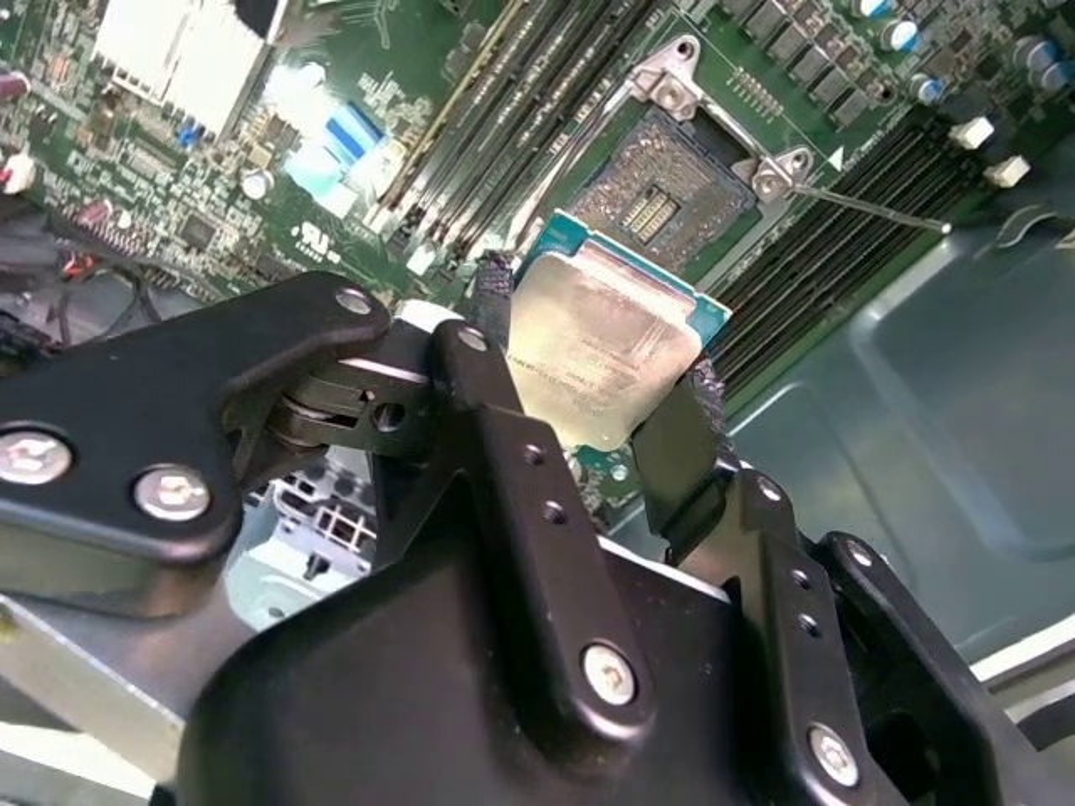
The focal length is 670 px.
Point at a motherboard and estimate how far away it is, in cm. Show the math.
Location: (387, 143)
Edges: (34, 166), (1032, 166)
Size in pixels = 1032 − 34 = 998 px
Actual size ≈ 34.7 cm
Distance from the camera = focal length × actual size / size in pixels = 670 × 34.7 / 998 = 23.3 cm
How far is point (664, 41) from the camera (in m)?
0.212
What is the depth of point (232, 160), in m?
0.240
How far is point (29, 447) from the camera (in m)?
0.058
